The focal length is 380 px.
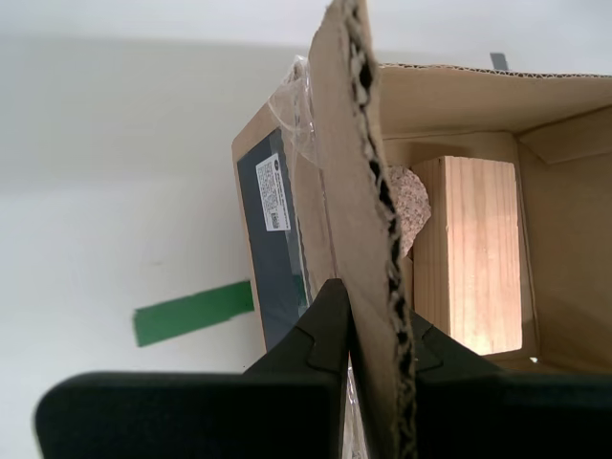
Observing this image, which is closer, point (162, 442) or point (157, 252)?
point (162, 442)

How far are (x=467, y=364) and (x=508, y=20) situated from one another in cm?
34.6

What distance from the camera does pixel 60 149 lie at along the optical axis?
18.3 cm

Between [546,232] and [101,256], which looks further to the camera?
[546,232]

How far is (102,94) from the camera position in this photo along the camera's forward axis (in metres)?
0.190

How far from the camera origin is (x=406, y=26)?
0.266m

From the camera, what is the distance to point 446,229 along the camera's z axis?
0.739 ft

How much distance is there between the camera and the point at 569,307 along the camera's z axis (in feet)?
0.925

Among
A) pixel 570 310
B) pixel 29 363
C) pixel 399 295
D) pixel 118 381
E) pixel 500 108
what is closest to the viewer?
pixel 118 381

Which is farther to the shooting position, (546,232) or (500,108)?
(546,232)

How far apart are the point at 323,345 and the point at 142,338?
16.2 centimetres

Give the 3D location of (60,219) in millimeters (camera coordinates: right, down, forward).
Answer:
(-123, -8, 182)

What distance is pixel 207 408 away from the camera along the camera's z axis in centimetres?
3.6

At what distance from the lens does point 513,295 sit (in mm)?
241

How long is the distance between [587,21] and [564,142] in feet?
0.575

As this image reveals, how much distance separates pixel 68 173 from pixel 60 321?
7.2 cm

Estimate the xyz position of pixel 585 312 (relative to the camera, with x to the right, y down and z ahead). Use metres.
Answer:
(0.199, 0.055, 0.271)

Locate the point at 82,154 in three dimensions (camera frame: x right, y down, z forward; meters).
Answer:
(-0.114, -0.041, 0.186)

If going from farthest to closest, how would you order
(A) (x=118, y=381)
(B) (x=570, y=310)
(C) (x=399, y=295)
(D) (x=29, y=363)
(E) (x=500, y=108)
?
(B) (x=570, y=310)
(E) (x=500, y=108)
(D) (x=29, y=363)
(C) (x=399, y=295)
(A) (x=118, y=381)

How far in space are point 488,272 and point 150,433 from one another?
234mm

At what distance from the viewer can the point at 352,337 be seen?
0.289ft

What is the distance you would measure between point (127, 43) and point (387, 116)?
0.141 metres

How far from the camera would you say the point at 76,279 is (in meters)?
0.185
